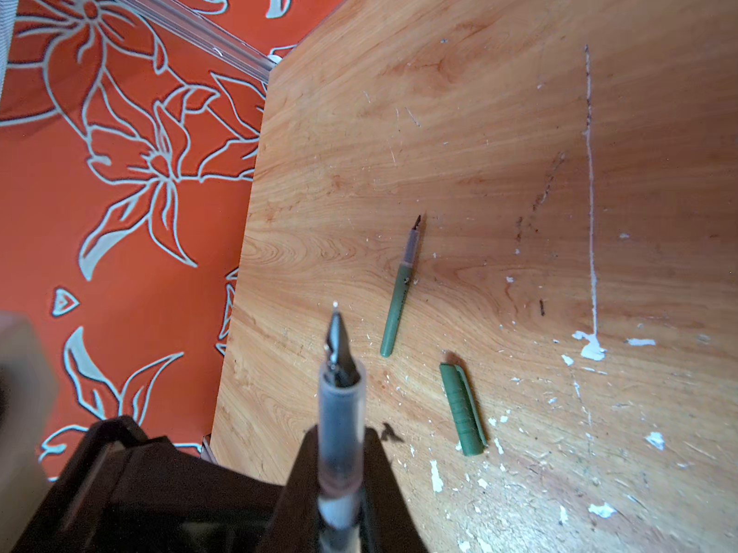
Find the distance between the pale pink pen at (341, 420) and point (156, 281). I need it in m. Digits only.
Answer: 0.608
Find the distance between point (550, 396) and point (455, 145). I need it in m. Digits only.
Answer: 0.187
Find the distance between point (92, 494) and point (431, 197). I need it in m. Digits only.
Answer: 0.267
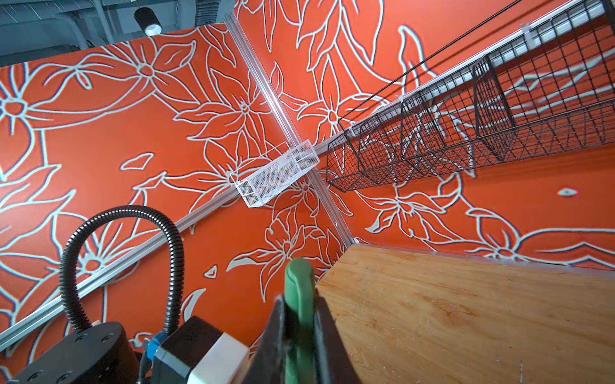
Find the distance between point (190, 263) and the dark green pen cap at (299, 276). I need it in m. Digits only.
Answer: 0.667
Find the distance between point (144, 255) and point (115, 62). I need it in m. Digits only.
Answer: 0.521
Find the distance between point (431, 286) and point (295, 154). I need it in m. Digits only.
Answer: 0.491
